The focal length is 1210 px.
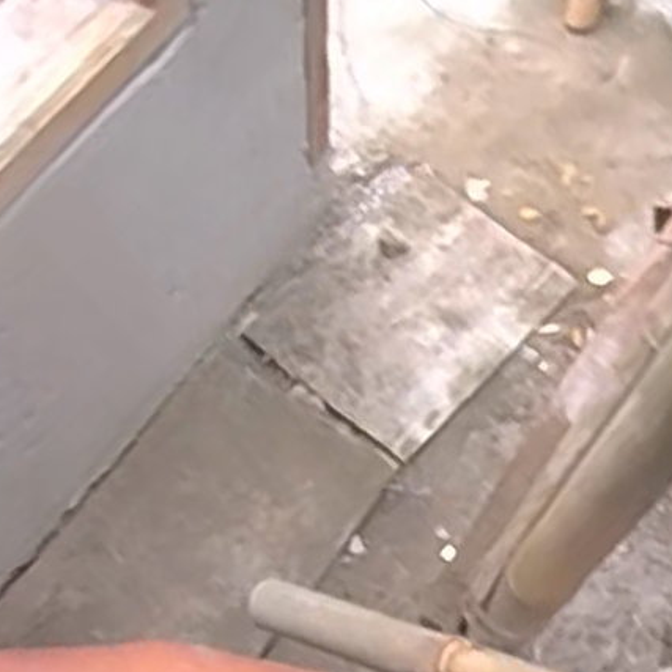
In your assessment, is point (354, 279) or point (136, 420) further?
point (354, 279)

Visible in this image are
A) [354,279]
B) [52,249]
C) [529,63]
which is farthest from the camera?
[529,63]

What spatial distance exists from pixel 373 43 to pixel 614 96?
1.272 feet

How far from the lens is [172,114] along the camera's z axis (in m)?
1.296

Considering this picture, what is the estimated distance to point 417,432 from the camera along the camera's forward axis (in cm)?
162.0

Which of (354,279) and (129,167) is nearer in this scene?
(129,167)

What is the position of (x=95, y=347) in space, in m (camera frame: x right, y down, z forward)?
(-0.274, 0.013, 1.371)

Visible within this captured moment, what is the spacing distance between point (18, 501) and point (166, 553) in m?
0.224

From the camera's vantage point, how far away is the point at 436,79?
196.2 cm

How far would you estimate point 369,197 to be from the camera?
71.55 inches

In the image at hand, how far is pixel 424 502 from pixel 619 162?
645 mm

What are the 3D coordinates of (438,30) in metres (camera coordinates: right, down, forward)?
(0.164, -0.492, 2.018)

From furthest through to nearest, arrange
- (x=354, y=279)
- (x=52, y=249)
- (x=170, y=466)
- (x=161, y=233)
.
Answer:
(x=354, y=279), (x=170, y=466), (x=161, y=233), (x=52, y=249)

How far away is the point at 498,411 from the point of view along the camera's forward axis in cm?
166.0

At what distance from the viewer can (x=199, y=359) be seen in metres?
1.636

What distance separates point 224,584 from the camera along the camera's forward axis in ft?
4.836

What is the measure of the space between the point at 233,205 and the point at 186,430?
307 millimetres

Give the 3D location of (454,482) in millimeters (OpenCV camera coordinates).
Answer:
(156, 195, 1605)

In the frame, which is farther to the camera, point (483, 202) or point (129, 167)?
point (483, 202)

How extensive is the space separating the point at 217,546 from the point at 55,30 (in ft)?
2.193

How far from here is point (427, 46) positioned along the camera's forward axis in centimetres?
199.9

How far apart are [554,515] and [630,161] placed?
1.100m

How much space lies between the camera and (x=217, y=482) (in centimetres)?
157.1
